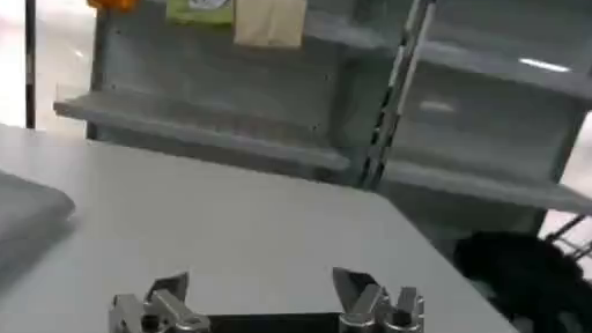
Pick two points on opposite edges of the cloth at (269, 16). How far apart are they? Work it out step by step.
Physical size ~ 18.2 cm
Edges: (237, 13), (303, 21)
Apparent size = sqrt((303 - 237)**2 + (21 - 13)**2) = 66 px
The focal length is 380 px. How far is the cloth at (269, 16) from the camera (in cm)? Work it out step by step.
Depth = focal length * physical size / apparent size = 380 * 18.2 / 66 = 104.8 cm
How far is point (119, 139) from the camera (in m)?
1.506
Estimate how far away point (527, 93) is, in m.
1.485
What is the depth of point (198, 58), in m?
1.435
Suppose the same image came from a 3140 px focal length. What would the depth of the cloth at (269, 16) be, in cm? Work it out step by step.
Depth = focal length * physical size / apparent size = 3140 * 18.2 / 66 = 865.9 cm
